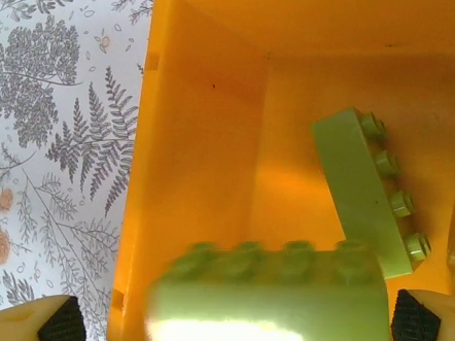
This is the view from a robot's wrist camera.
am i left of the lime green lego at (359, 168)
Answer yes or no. Yes.
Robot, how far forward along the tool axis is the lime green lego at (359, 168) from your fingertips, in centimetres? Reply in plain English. Looking down the gripper's axis, the fingertips are behind the lime green lego at (359, 168) by 6.4 centimetres.
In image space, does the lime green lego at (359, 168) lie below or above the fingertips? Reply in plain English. In the camera image, the lime green lego at (359, 168) is above the fingertips.
